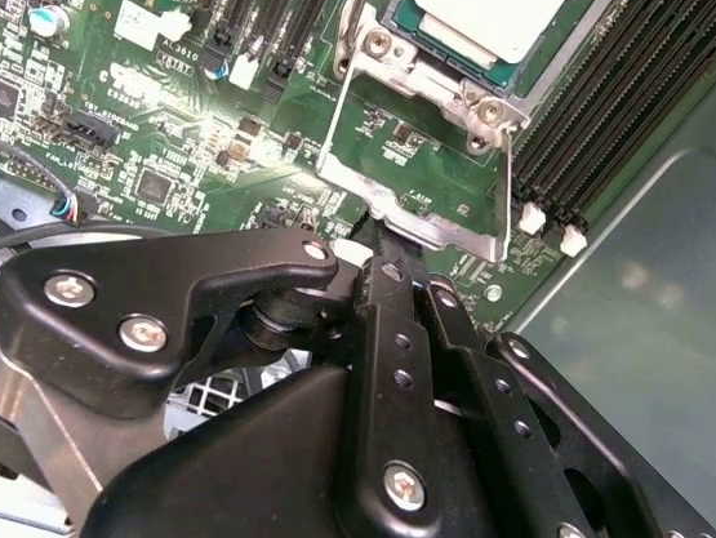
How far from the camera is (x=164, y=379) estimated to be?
67 millimetres

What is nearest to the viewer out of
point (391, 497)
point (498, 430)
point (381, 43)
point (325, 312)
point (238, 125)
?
point (391, 497)

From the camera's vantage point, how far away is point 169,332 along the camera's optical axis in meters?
0.072

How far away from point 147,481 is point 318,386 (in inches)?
1.23

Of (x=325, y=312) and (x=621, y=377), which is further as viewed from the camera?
(x=621, y=377)

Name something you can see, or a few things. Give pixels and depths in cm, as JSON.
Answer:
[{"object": "cpu cover", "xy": [427, 229], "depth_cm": 15.7}]

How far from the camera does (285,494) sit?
6.1 centimetres

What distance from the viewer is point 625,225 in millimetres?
199

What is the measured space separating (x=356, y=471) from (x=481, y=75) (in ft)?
0.489

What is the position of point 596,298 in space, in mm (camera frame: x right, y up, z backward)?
(91, -11, -196)

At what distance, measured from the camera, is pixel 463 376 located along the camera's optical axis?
3.82 inches

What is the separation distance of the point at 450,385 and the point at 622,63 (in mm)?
141

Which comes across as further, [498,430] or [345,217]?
[345,217]

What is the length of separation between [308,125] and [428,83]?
0.045m

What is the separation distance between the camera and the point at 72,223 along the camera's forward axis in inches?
7.22

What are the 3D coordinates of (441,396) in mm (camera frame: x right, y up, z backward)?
(17, -25, -102)

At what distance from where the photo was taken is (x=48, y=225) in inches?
7.45

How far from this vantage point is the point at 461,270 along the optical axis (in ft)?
0.723
